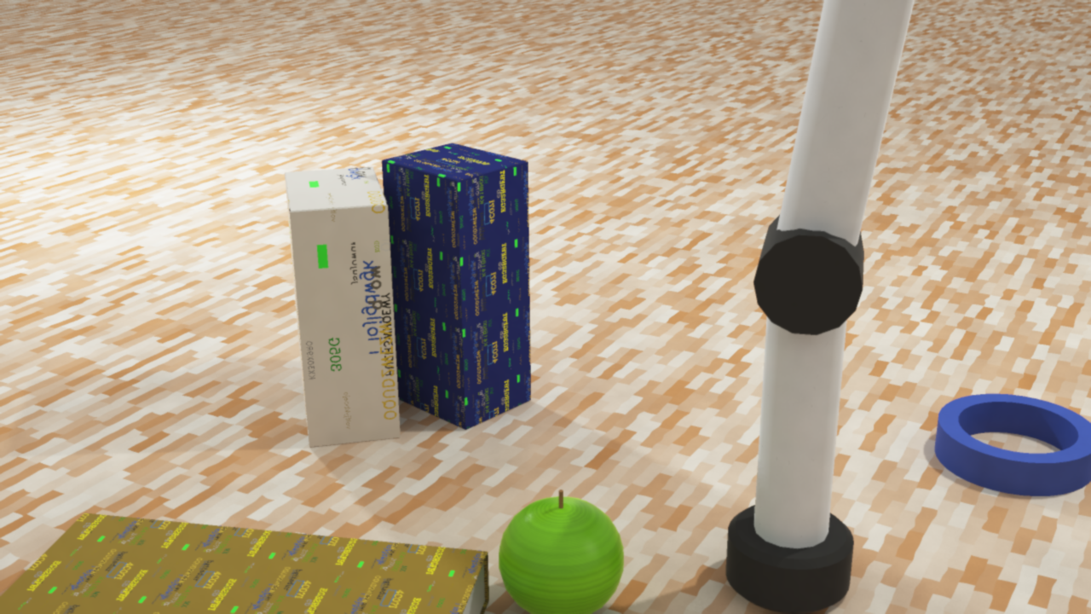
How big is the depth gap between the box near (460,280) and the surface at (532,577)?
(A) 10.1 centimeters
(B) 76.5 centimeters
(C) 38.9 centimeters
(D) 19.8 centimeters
D

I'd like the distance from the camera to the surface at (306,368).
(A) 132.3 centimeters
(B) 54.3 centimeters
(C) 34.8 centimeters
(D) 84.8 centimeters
D

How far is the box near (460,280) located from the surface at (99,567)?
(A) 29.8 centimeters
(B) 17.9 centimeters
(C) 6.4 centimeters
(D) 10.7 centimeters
A

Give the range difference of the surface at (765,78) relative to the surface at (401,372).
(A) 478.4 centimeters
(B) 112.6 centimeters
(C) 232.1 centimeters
B

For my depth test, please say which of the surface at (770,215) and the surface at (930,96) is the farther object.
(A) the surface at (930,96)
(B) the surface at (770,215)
A

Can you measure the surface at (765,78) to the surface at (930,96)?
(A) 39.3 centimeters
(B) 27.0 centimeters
B

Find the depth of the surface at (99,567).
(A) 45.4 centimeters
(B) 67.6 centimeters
B

